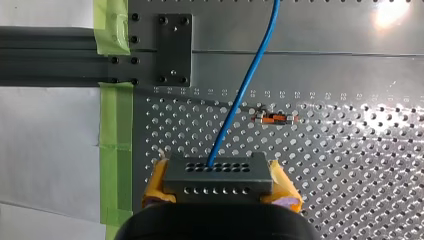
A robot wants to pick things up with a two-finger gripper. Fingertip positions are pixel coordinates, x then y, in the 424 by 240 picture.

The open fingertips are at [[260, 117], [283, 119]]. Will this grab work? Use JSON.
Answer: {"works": false, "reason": "too_narrow"}

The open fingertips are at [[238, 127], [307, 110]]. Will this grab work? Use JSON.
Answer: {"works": true}

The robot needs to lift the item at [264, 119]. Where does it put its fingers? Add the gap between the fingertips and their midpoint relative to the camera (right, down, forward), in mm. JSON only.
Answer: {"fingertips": [[269, 135], [273, 101]], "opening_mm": 33, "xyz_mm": [56, -10, 290]}

